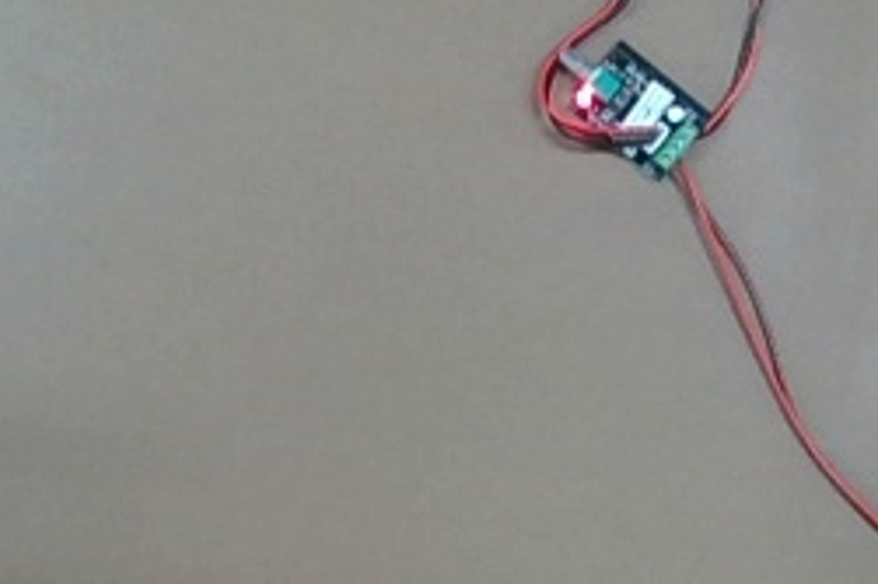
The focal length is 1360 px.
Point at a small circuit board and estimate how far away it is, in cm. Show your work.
Position in the image: (627, 96)
Opposite edges: (593, 73), (685, 148)
Apparent span = √((685 - 593)² + (148 - 73)²) = 119 px
Actual span ≈ 4.8 cm
Depth = focal length · actual span / apparent span = 1360 · 4.8 / 119 = 54.9 cm
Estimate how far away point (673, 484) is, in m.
0.584
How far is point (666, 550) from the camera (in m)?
0.588
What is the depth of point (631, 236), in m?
0.569
